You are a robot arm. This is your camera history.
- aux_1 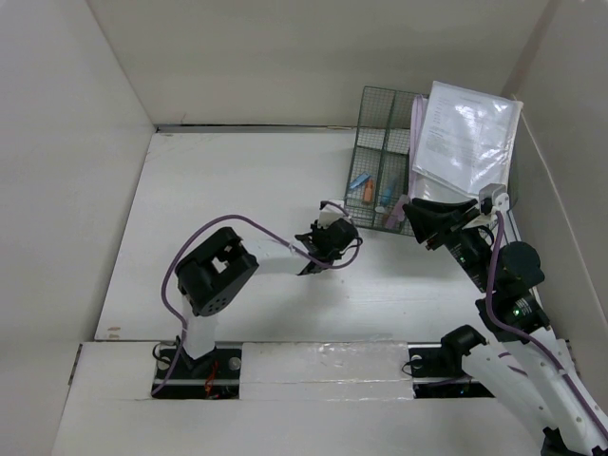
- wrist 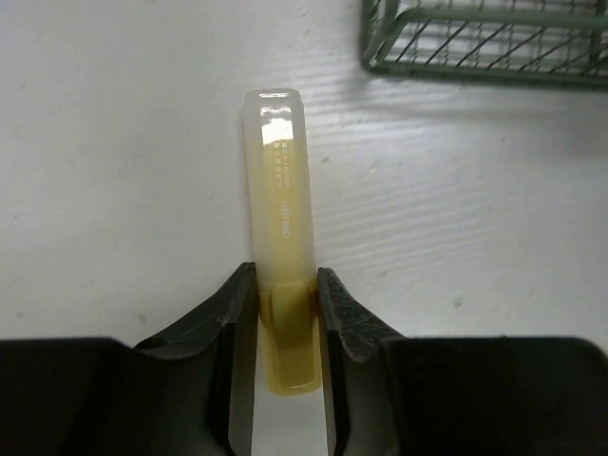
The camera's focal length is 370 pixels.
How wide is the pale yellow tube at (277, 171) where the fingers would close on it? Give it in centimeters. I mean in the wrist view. 2.4
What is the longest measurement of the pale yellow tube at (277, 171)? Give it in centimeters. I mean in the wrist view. 11.7
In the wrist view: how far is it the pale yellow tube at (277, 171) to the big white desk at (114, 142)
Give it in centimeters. 7.0
